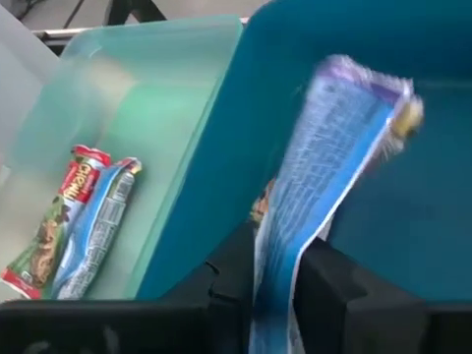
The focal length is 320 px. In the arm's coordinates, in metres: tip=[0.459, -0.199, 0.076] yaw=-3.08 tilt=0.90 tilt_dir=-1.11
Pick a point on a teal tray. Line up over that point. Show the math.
Teal tray: pixel (163, 128)
Where the gripper would land: (324, 271)
Error right in the picture ≈ -0.128 m
Error up in the picture ≈ 0.133 m
Picture right, in the arm's axes = (cos(yaw), sin(yaw)) = (cos(-3.08), sin(-3.08)) = (-0.998, -0.062)
Picture up, in the arm's axes = (-sin(yaw), cos(yaw)) = (0.062, -0.998)
Move = error right × picture right + error up × picture up = -0.128 × (-0.998, -0.062) + 0.133 × (0.062, -0.998) = (0.136, -0.125) m
Target = tip + move = (0.459, -0.199) + (0.136, -0.125) = (0.595, -0.324) m
Length of the move = √(0.136² + (-0.125)²) = 0.185 m
Lined up already (within 0.02 m)? 0.185 ≥ 0.02, so no
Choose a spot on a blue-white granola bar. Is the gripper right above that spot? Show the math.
Blue-white granola bar: pixel (330, 167)
Where the gripper would land: (324, 271)
Error right in the picture ≈ 0.027 m
Error up in the picture ≈ 0.008 m
Picture right, in the arm's axes = (cos(yaw), sin(yaw)) = (cos(-3.08), sin(-3.08)) = (-0.998, -0.062)
Picture up, in the arm's axes = (-sin(yaw), cos(yaw)) = (0.062, -0.998)
Move = error right × picture right + error up × picture up = 0.027 × (-0.998, -0.062) + 0.008 × (0.062, -0.998) = (-0.026, -0.010) m
Target = tip + move = (0.459, -0.199) + (-0.026, -0.010) = (0.433, -0.209) m
Length of the move = √((-0.026)² + (-0.010)²) = 0.028 m
Lined up (within 0.02 m)? 0.028 ≥ 0.02, so no
